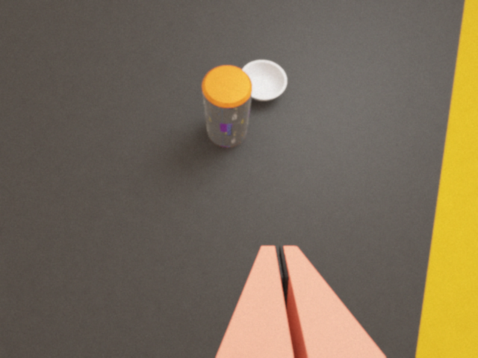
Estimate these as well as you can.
axial distance tip to the can at (227, 104): 28 centimetres.
axial distance tip to the spot at pixel (352, 281): 23 centimetres.
axial distance tip to the spot at pixel (355, 167): 35 centimetres.
axial distance tip to the spot at pixel (178, 120): 40 centimetres.
